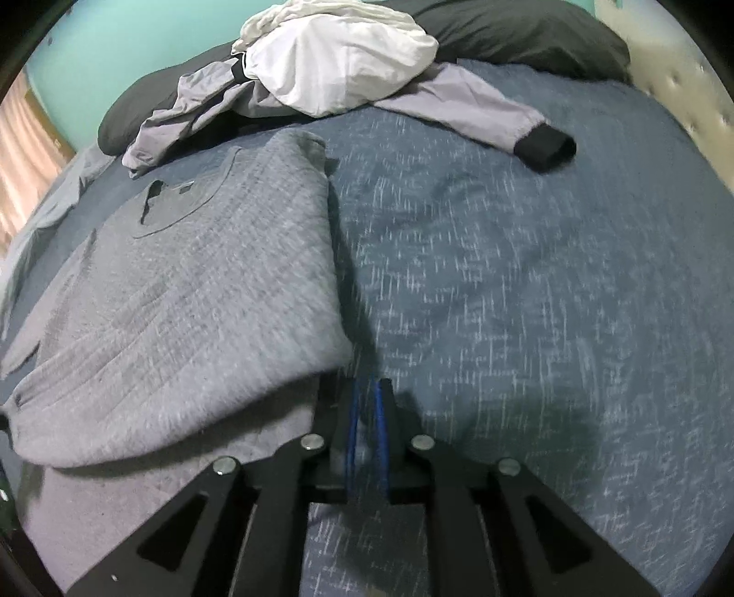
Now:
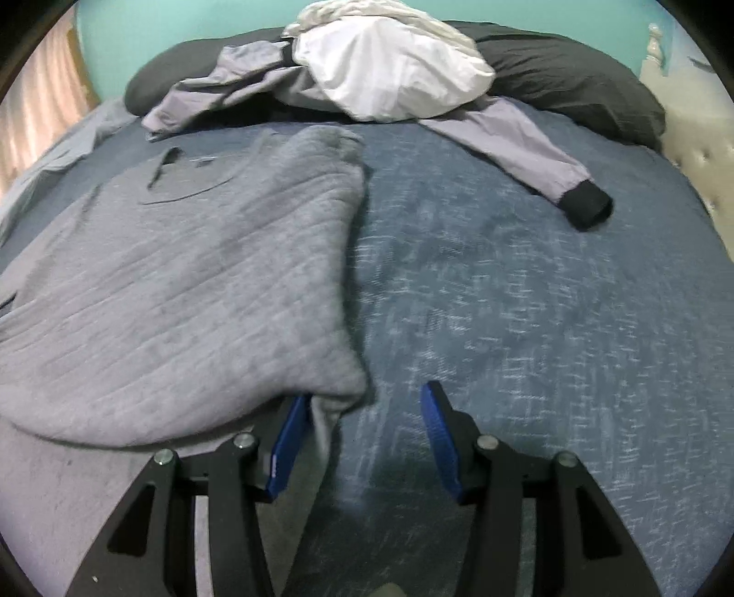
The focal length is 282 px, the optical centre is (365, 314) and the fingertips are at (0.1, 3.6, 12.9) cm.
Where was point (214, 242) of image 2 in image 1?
[203, 258]
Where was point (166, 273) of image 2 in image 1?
[168, 294]
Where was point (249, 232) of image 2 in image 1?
[230, 243]
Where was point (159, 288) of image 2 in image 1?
[165, 308]
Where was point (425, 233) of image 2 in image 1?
[379, 208]
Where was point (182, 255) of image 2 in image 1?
[179, 276]
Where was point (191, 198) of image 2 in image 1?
[178, 223]
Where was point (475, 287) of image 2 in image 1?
[430, 246]
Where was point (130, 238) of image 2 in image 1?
[131, 270]
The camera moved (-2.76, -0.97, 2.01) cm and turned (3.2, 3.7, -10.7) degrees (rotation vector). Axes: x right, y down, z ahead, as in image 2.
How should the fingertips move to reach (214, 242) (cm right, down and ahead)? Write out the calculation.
In image 1: (203, 258)
Lens distortion: too large to triangulate
Depth by eye ≈ 15.3 cm
Right of the camera ≈ -9.4 cm
Down from the camera ≈ -4.5 cm
Offset = (right, down, depth) - fingertips = (-9.4, -4.5, 15.3) - (0.1, 3.6, 12.9) = (-9.5, -8.1, 2.4) cm
Would closing now pinch that exact spot? no
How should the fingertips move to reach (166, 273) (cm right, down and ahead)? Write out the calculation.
In image 1: (168, 294)
Lens distortion: too large to triangulate
Depth by eye ≈ 14.5 cm
Right of the camera ≈ -12.7 cm
Down from the camera ≈ -2.6 cm
Offset = (right, down, depth) - fingertips = (-12.7, -2.6, 14.5) - (0.1, 3.6, 12.9) = (-12.8, -6.2, 1.6) cm
Would closing now pinch that exact spot? no
